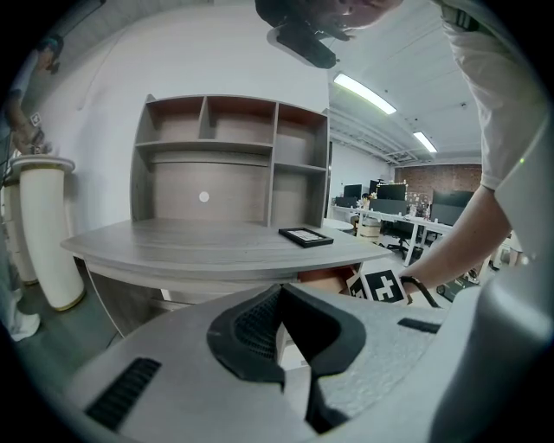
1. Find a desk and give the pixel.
(208, 246)
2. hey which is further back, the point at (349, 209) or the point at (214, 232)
The point at (349, 209).
